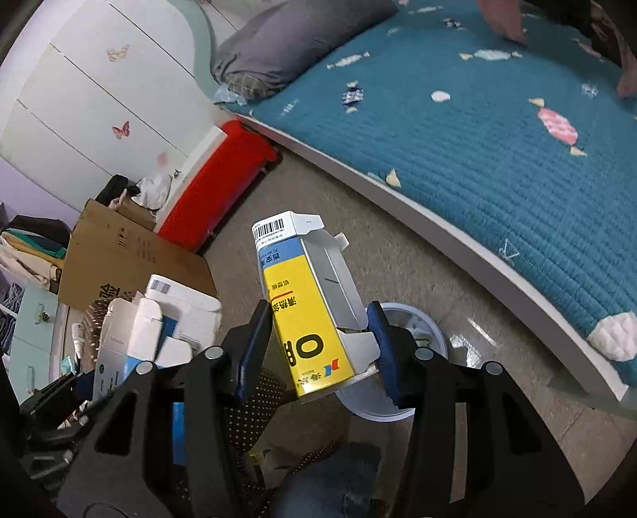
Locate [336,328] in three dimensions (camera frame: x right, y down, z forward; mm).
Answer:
(7, 33, 93)

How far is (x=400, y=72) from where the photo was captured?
0.510 meters

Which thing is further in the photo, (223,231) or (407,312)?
(223,231)

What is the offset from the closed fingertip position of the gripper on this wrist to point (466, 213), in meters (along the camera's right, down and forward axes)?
(0.205, -0.082, 0.171)

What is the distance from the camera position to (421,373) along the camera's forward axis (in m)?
0.066

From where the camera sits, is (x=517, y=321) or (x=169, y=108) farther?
(x=169, y=108)

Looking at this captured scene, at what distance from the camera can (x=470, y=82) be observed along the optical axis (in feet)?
1.217

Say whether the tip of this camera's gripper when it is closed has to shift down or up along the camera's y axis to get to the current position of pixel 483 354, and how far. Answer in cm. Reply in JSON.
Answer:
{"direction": "down", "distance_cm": 26.5}

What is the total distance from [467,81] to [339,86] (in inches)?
15.28

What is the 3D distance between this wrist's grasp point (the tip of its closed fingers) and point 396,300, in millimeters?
667

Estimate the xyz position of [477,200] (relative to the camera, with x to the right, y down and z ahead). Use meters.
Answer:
(0.223, -0.065, 0.291)

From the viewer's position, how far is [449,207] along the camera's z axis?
32.1 centimetres

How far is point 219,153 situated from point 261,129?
1.025 ft

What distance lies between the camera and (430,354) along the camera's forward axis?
0.071 metres

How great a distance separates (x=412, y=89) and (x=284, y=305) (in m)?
0.576

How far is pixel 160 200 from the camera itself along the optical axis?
120.5 cm

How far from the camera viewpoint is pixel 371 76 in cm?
56.9

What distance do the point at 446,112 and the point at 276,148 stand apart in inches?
48.53

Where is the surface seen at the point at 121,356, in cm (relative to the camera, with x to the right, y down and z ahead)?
(-11.8, 6.6, 9.9)

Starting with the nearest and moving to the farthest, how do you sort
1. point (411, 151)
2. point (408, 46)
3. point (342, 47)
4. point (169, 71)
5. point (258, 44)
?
point (411, 151) < point (408, 46) < point (258, 44) < point (342, 47) < point (169, 71)

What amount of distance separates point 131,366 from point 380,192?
0.461 metres

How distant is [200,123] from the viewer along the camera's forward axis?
1.289 metres

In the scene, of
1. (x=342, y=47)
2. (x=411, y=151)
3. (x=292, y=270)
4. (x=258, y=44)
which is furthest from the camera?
(x=342, y=47)

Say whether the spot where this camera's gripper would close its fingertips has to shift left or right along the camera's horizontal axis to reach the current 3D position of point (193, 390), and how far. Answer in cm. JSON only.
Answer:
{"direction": "left", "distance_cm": 3.8}

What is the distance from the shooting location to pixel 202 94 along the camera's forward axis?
1.180 meters

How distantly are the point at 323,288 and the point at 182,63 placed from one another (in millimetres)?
1630

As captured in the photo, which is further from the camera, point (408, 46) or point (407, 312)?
point (408, 46)
